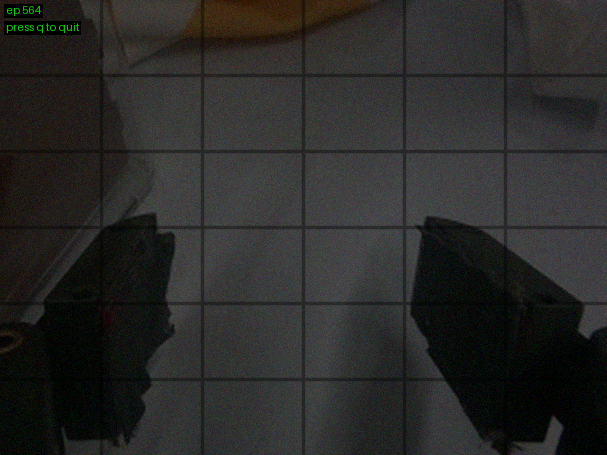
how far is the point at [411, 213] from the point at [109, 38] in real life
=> 90 millimeters.
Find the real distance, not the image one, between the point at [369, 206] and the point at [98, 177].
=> 74 millimeters.
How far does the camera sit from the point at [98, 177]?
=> 117 millimeters.
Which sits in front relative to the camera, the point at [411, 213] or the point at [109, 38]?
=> The point at [109, 38].
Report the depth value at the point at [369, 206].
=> 138 millimeters.
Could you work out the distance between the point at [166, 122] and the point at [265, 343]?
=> 80 millimeters.
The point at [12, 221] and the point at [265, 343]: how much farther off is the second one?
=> 21 millimeters.
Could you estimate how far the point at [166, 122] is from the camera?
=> 151 millimeters.
